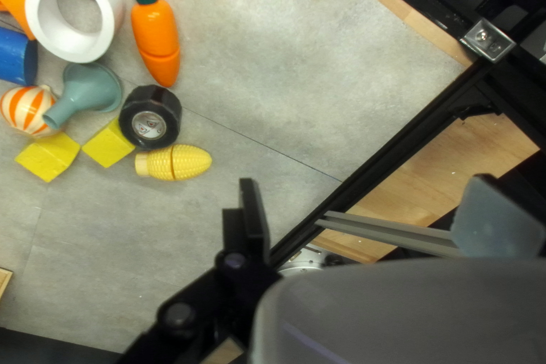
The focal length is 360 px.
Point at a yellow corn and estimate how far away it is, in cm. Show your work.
Position in the image: (174, 163)
Endpoints: (134, 162), (212, 162)
Apparent size = 212 - 134 = 78 px
True size ≈ 8.0 cm
Depth = focal length · true size / apparent size = 360 · 8.0 / 78 = 36.9 cm
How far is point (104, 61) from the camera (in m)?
0.328
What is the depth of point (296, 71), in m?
0.330
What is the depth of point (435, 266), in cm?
8.1
